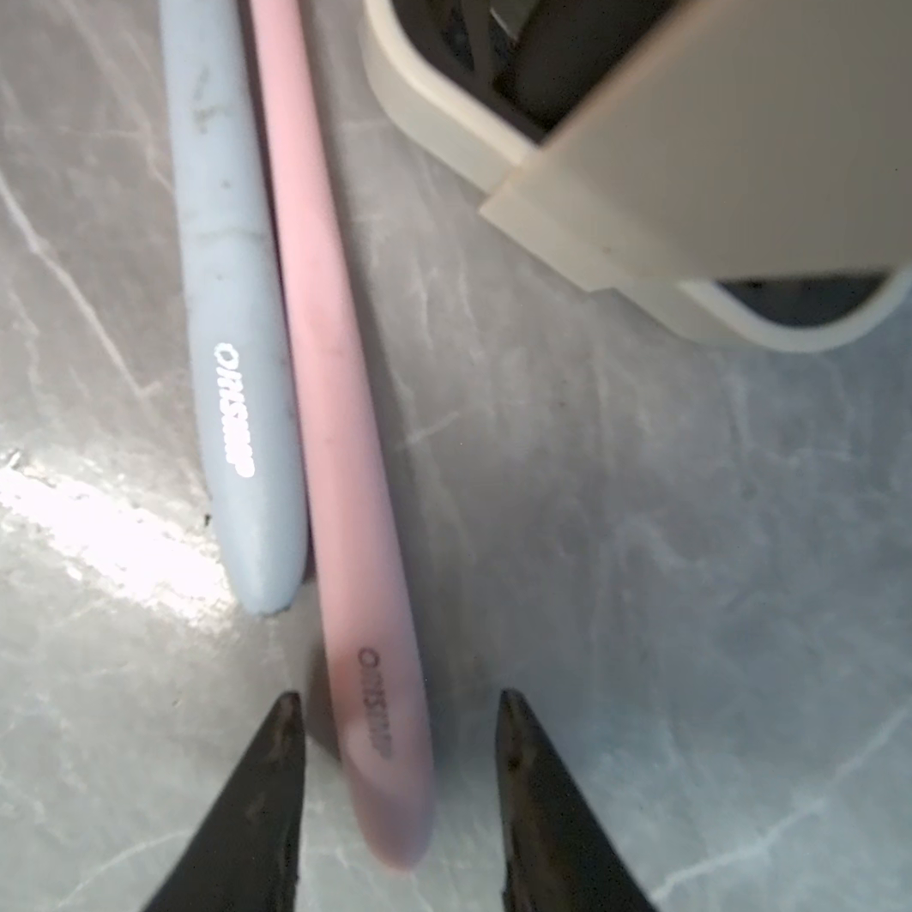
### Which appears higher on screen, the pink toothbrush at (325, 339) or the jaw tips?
The pink toothbrush at (325, 339) is higher in the shot.

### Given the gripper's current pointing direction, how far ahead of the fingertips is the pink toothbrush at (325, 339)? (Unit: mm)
About 19 mm, forward only.

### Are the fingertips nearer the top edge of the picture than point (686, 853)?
Yes.

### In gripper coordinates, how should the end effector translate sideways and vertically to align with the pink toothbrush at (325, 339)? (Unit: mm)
It's 12 mm left and 56 mm up.

